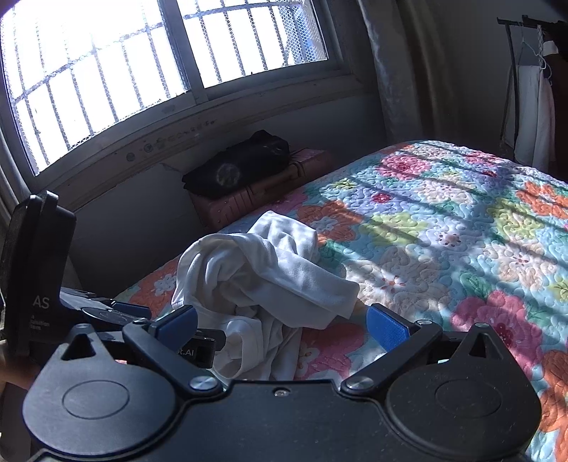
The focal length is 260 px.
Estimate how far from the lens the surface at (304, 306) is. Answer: Around 34.4 cm.
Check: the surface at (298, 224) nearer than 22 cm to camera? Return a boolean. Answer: False
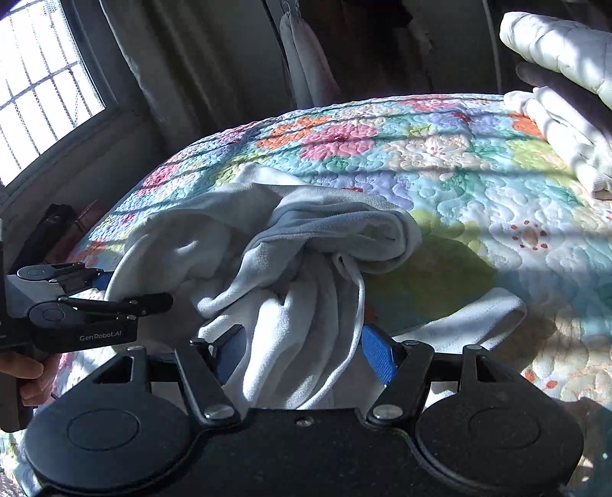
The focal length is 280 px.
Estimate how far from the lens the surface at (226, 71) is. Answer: Around 110.0 cm.
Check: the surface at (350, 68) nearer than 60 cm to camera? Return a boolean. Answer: False
